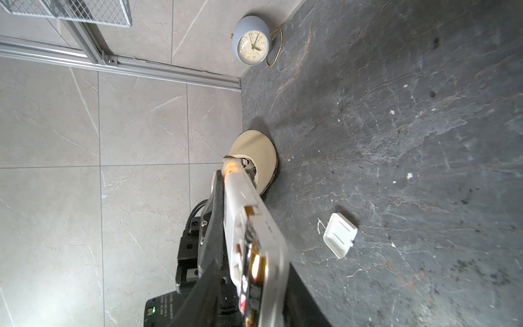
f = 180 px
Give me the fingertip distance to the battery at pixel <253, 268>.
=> Roughly 2.6 cm.
